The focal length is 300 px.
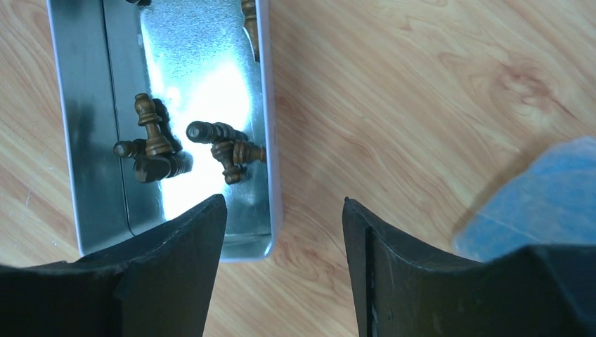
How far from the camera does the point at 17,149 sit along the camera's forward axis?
221mm

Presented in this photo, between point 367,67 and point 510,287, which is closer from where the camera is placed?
point 510,287

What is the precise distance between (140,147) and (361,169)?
14.9cm

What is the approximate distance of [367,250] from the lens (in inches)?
3.77

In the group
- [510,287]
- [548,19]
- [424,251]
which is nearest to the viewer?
[510,287]

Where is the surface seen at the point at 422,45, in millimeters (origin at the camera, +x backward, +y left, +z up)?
(-198, -84, 80)

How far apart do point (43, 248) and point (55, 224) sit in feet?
0.07

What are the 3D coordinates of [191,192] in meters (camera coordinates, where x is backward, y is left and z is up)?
(-0.216, 0.074, -0.019)

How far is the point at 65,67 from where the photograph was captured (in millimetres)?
171

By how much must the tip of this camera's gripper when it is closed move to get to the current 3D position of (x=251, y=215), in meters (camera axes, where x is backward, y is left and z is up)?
(-0.065, 0.025, -0.016)

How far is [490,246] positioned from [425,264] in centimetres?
14.2

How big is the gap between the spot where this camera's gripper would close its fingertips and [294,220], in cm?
6.7

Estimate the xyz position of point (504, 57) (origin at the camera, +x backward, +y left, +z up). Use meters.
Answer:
(-0.196, -0.138, 0.072)

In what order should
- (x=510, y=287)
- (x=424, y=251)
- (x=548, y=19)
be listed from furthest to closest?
(x=548, y=19) → (x=424, y=251) → (x=510, y=287)

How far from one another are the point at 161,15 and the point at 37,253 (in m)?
0.20

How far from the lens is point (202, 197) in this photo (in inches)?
8.49

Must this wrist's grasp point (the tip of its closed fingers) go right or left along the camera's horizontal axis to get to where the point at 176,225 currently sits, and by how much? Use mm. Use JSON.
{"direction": "left", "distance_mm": 34}

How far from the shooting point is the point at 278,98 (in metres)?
0.21

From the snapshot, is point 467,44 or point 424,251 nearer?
point 424,251

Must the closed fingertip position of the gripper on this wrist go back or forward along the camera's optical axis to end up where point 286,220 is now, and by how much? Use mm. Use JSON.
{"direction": "forward", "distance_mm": 65}

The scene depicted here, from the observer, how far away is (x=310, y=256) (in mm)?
215

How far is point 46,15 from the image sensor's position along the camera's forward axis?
21.1 cm

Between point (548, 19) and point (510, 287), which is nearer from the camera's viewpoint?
point (510, 287)

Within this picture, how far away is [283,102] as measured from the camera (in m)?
0.21

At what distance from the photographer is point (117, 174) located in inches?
8.01

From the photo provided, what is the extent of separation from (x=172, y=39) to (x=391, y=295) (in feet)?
0.69

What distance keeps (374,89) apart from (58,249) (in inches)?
10.25
